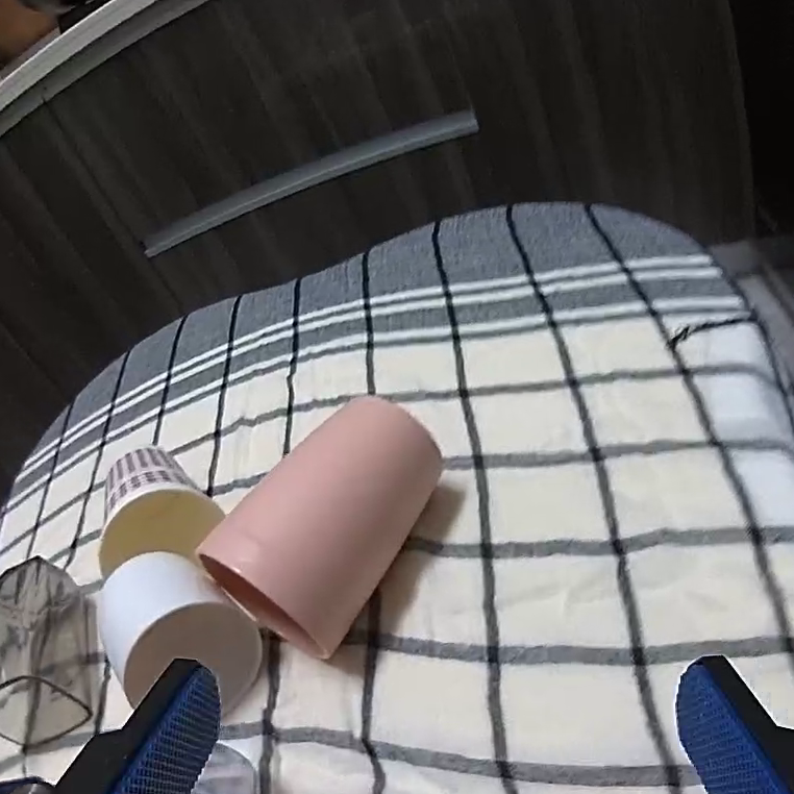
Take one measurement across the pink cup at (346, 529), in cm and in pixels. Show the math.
Actual size ≈ 6.4 cm
Edges: (277, 466), (388, 567)
Size in pixels = sqrt((388 - 277)^2 + (567 - 466)^2) = 150 px
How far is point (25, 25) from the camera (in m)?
0.950
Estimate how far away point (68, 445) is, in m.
0.494
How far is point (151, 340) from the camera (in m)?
0.558
